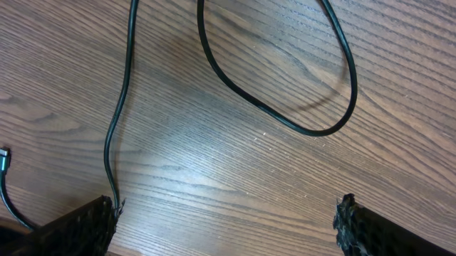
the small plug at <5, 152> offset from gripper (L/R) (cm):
24.9 to the left
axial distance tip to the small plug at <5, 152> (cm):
14.6
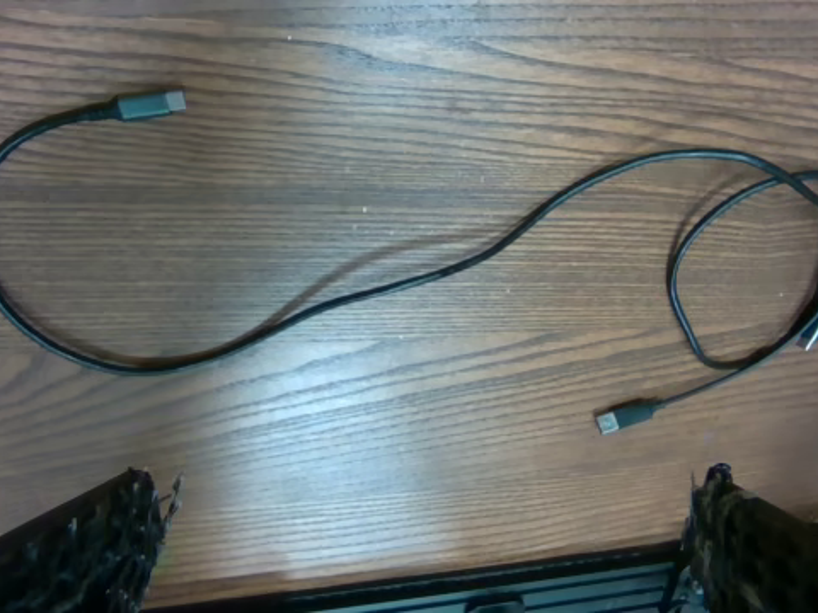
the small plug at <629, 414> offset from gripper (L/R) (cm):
13.7 to the right
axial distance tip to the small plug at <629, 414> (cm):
24.2
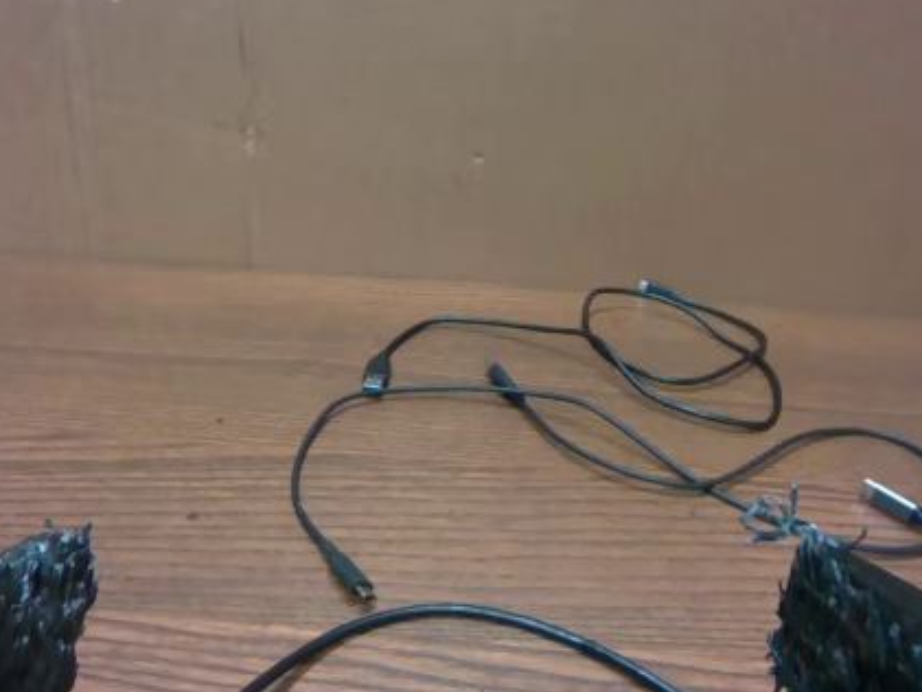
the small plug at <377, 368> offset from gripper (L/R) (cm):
4.6 to the left
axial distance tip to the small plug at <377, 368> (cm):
34.8
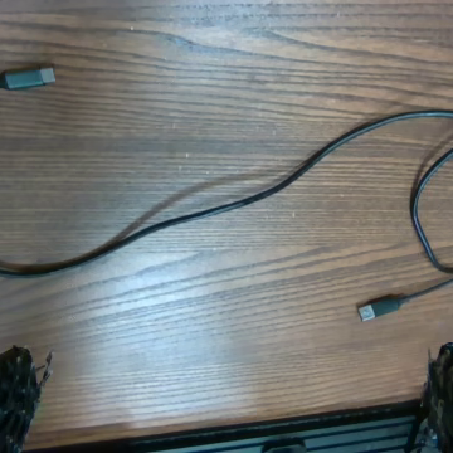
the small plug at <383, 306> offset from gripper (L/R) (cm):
13.7 to the right
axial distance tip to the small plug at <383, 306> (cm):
24.1
